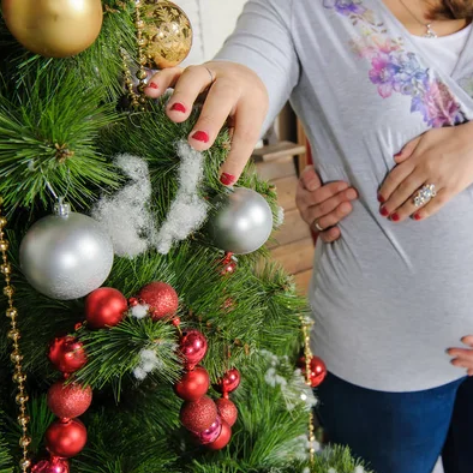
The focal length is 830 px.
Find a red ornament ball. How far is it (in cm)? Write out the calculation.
Pixel: (69, 400)
Opposite edges: (47, 399), (90, 399)
Span in pixels = 90 − 47 = 43 px
True span ≈ 4.0 cm
Depth = focal length × true span / span in pixels = 830 × 4.0 / 43 = 77.2 cm
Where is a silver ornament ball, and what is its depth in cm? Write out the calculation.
Pixel: (66, 255)
Opposite edges: (19, 261), (113, 250)
Span in pixels = √((113 − 19)² + (261 − 250)²) = 95 px
True span ≈ 8.0 cm
Depth = focal length × true span / span in pixels = 830 × 8.0 / 95 = 69.9 cm
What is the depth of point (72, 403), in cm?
76.9
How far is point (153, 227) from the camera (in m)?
0.830
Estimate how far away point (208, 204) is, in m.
0.843
